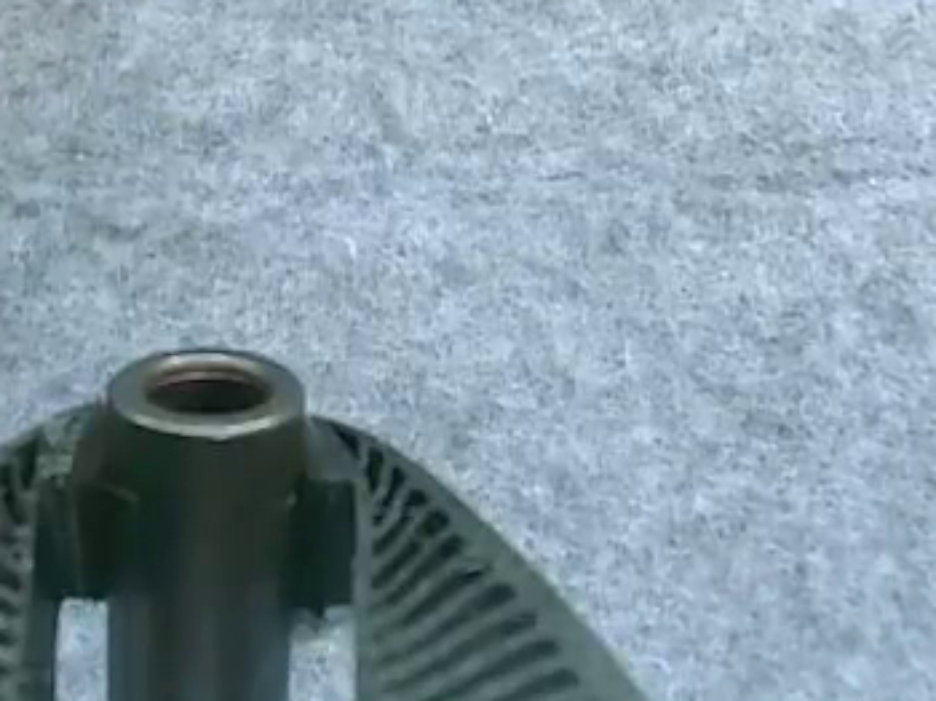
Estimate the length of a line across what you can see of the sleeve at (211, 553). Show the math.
Actual size ≈ 2.1 cm
Opposite edges: (76, 545), (298, 559)
Apparent size = sqrt((298 - 76)^2 + (559 - 545)^2) = 222 px
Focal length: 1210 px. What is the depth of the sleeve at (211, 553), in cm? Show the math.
Depth = focal length * actual size / apparent size = 1210 * 2.1 / 222 = 11.4 cm
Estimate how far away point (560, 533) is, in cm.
18.3
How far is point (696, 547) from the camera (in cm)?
18.1
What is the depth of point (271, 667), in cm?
11.7
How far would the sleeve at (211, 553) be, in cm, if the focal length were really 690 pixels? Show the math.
Depth = focal length * actual size / apparent size = 690 * 2.1 / 222 = 6.5 cm
